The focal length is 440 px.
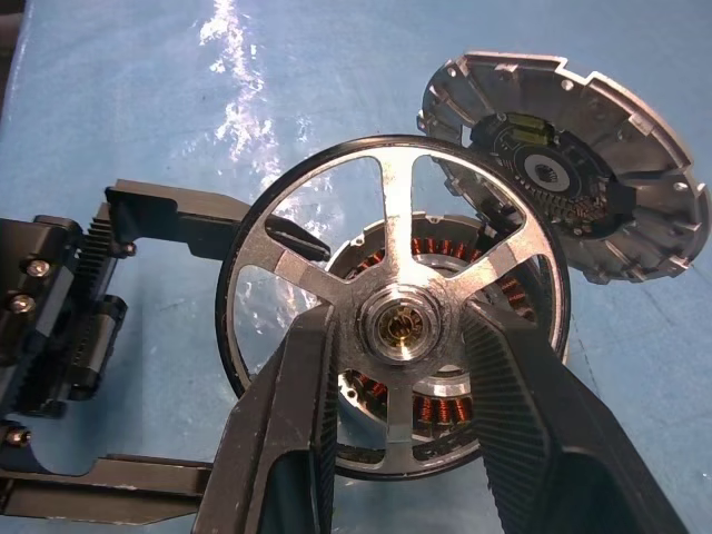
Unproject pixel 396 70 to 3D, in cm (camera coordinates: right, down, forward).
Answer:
(3.1, -13.2, 29.1)

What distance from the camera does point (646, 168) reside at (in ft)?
0.35

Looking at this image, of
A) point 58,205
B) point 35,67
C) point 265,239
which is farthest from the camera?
point 35,67

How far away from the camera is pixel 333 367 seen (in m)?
0.08

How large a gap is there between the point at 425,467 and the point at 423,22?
317mm

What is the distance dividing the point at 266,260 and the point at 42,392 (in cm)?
7.8

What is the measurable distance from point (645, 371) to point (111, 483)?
21.3 centimetres

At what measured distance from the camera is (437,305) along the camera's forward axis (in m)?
0.10

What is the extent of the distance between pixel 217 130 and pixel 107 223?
5.29 inches

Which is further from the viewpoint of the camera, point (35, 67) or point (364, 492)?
point (35, 67)

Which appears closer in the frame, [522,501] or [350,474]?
[522,501]

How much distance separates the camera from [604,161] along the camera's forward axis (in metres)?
0.12

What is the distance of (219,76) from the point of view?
28.3 cm

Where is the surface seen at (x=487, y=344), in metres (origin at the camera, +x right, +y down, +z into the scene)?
(0.026, 0.014, 0.082)

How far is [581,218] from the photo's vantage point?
0.466 feet

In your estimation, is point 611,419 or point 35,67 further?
point 35,67

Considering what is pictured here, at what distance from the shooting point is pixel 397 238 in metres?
0.10

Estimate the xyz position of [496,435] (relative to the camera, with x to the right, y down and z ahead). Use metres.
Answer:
(0.025, 0.029, 0.076)

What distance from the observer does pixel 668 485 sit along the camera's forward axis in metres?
0.17

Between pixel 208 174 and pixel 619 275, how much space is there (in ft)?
0.66

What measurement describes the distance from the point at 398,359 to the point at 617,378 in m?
0.15

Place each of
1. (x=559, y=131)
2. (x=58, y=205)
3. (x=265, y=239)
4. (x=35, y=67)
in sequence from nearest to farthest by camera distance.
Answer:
(x=265, y=239), (x=559, y=131), (x=58, y=205), (x=35, y=67)

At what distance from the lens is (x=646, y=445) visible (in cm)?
18.2
